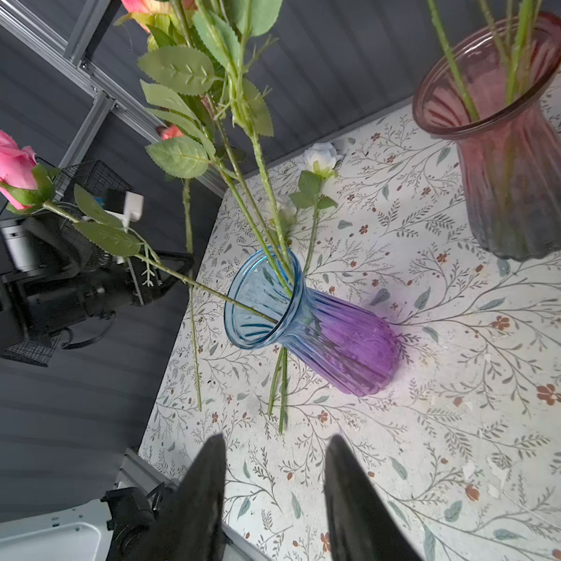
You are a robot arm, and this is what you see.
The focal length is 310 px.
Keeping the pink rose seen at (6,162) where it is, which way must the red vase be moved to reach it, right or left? left
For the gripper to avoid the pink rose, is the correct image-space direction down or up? down
